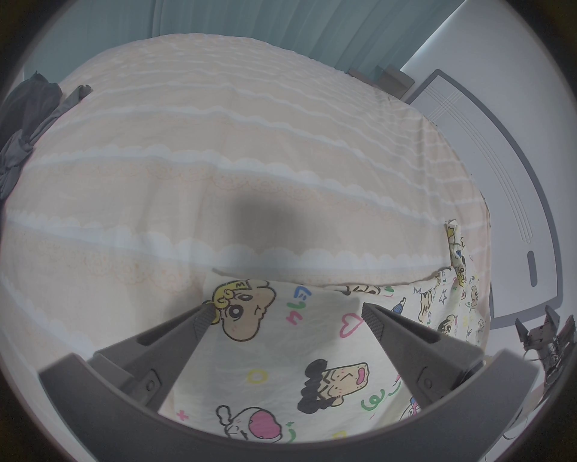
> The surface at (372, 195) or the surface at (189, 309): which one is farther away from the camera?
The surface at (372, 195).
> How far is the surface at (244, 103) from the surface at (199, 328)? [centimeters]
23.5 centimeters.
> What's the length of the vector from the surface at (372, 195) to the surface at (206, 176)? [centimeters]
17.7 centimeters.
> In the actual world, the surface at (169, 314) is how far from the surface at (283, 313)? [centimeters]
6.8 centimeters.
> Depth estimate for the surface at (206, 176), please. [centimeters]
10.8 centimeters.
